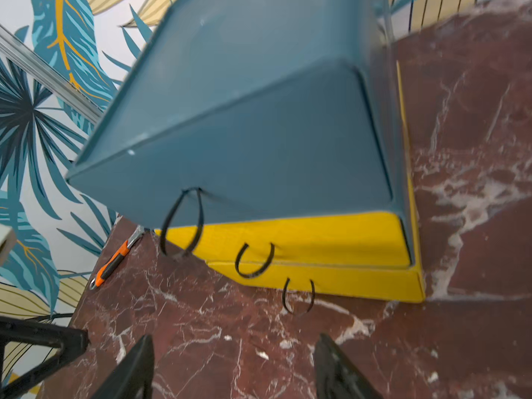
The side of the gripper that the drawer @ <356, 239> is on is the right.
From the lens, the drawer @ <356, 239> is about 0.14 m away.
